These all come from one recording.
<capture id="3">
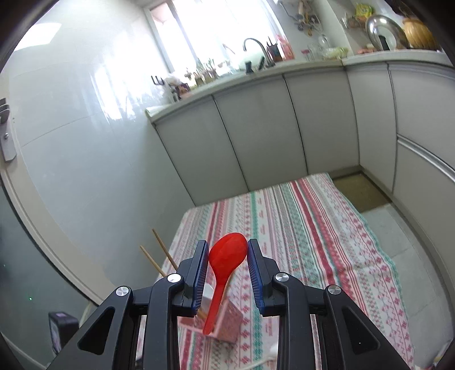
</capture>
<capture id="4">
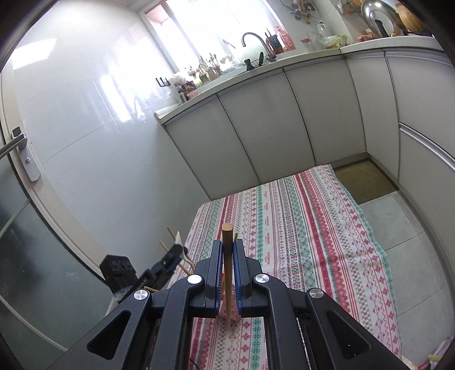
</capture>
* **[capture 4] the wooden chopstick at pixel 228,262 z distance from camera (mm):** 119
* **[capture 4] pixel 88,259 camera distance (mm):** 337
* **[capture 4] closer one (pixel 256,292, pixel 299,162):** pixel 256,292
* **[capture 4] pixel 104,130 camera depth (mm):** 590
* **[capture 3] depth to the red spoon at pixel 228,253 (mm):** 115
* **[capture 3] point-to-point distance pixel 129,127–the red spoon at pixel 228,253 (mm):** 883
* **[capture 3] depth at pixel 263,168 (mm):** 1046
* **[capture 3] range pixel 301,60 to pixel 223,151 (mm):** 1085
